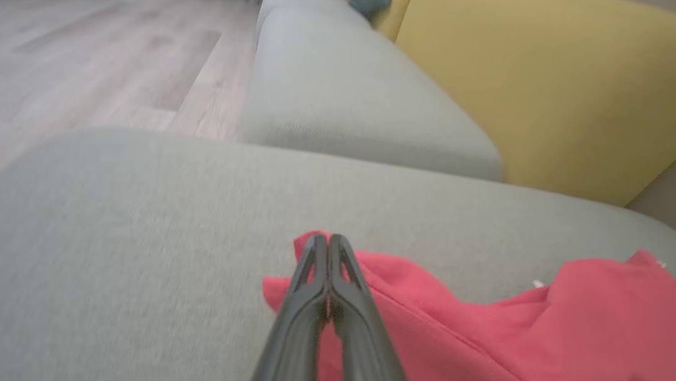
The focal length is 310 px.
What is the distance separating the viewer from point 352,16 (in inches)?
63.01

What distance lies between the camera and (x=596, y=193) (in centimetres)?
68.2

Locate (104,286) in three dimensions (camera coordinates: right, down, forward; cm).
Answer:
(-15.6, 6.4, 18.9)

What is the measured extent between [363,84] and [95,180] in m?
0.570

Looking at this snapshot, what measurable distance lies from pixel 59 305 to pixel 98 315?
26 millimetres

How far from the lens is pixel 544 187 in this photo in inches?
26.49

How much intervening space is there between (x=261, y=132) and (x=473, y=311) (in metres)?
0.458

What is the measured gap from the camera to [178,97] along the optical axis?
47.67 inches

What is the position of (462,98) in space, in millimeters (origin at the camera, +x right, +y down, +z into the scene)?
(366, -268, 933)

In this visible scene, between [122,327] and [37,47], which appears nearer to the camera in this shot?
[122,327]

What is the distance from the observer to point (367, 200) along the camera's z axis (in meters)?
0.340

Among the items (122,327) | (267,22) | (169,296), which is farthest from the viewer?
(267,22)

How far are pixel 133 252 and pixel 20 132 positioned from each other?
3.200ft

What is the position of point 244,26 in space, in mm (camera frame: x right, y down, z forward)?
(-700, -1217, 2328)

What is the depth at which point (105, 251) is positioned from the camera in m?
0.211

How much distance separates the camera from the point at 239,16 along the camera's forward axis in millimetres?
2568

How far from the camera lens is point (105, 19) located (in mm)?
1708

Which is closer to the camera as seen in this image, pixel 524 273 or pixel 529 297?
pixel 529 297

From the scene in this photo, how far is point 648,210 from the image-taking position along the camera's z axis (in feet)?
2.298

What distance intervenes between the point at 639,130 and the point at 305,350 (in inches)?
31.50

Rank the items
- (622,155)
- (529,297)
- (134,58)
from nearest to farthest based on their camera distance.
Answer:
1. (529,297)
2. (622,155)
3. (134,58)

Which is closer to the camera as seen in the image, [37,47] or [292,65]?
[292,65]

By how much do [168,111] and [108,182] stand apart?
3.175 ft
